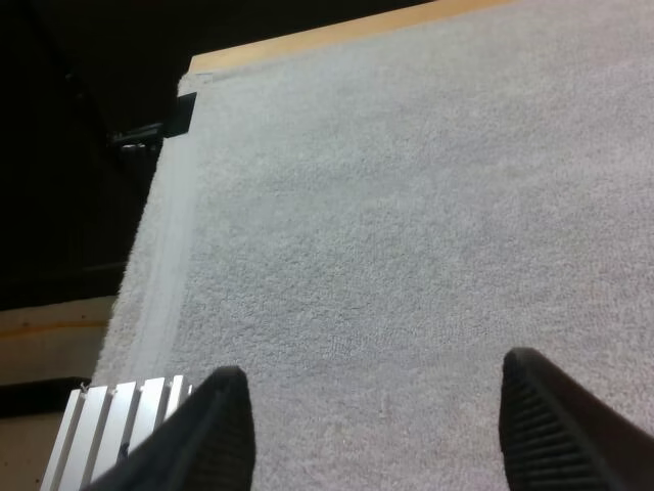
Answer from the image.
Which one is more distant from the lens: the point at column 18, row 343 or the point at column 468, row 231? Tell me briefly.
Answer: The point at column 18, row 343 is more distant.
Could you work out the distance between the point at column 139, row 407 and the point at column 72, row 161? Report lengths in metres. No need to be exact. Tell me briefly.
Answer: I'd say 0.91 m.
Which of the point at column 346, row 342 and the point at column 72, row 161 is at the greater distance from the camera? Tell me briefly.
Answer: The point at column 72, row 161 is farther.
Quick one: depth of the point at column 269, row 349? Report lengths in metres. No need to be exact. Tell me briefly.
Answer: About 0.40 m.
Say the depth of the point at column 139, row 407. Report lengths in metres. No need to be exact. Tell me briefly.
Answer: The depth is 0.37 m.
